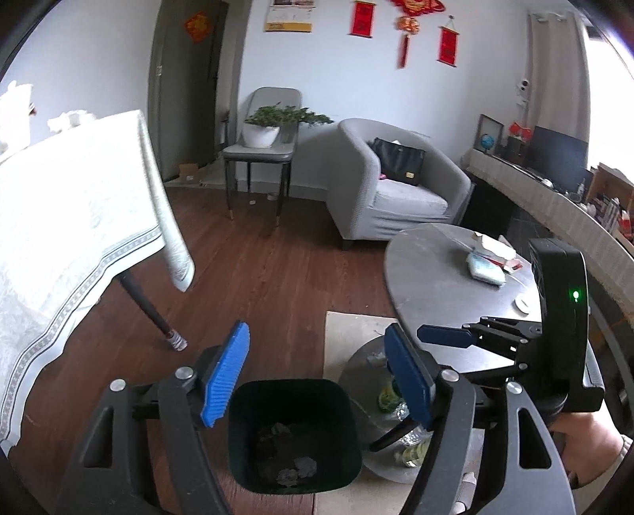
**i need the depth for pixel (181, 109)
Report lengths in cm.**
169.3 centimeters

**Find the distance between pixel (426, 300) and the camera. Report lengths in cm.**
28.5 centimeters

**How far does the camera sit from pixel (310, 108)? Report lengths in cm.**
139.7 centimeters

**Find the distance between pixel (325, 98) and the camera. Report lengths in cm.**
134.9 centimeters

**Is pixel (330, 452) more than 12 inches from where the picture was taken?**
yes

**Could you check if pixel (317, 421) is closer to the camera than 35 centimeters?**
no

